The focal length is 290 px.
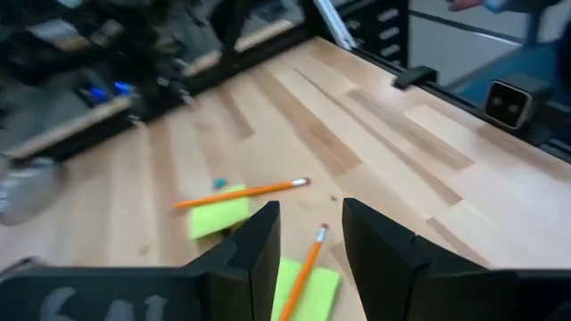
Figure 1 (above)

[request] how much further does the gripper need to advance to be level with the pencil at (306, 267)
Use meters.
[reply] About 0.113m
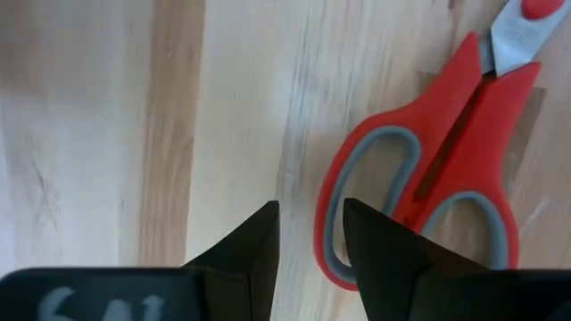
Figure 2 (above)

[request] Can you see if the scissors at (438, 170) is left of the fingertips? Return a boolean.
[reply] False
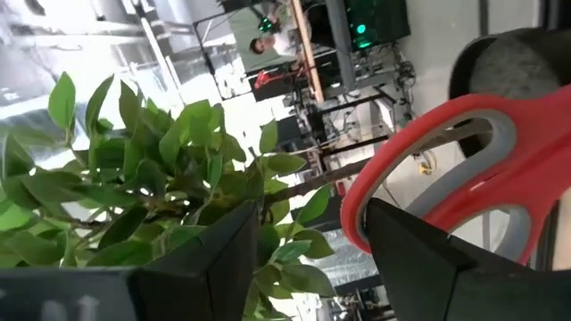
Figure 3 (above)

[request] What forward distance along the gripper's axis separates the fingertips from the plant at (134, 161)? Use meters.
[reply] About 0.059m
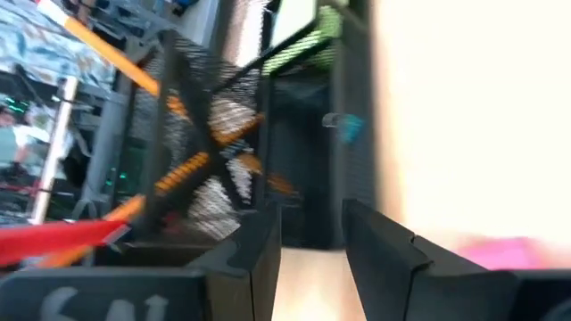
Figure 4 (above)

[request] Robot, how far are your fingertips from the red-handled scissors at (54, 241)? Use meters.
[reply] About 0.109m
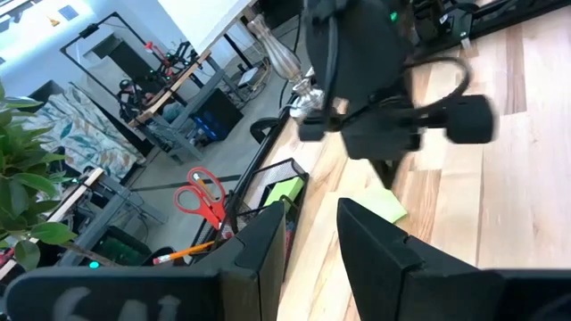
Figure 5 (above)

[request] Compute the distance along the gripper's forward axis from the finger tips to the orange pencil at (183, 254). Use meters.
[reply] About 0.240m
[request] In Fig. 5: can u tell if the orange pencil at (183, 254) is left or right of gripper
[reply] Left
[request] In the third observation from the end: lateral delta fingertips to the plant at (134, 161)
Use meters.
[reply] 0.098m left
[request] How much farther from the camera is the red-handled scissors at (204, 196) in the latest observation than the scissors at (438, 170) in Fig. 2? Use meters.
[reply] 0.348m
